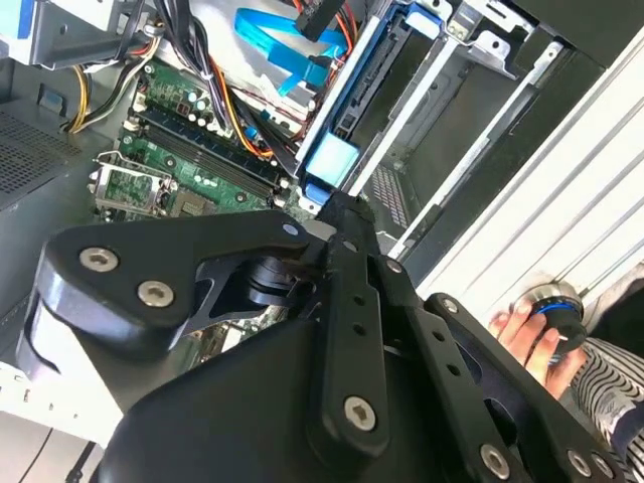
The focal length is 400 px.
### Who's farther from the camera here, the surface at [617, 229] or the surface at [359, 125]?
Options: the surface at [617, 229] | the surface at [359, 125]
the surface at [617, 229]

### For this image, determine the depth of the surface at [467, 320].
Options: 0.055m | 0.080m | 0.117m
0.117m

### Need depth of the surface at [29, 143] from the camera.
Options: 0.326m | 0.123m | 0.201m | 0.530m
0.326m

